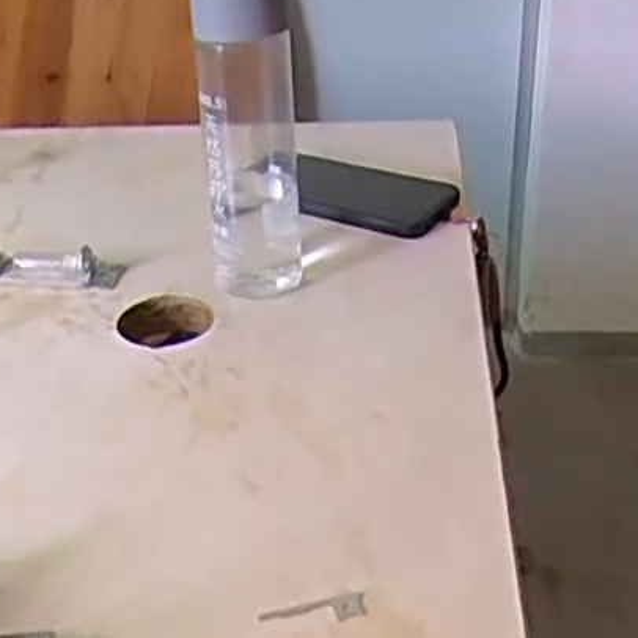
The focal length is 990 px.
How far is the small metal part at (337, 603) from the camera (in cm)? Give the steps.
Edge pixels: (258, 621), (364, 595)
True size ≈ 4.5 cm
Size in pixels = √((364 - 258)² + (621 - 595)²) = 109 px
Distance from the camera = focal length · true size / size in pixels = 990 · 4.5 / 109 = 40.9 cm
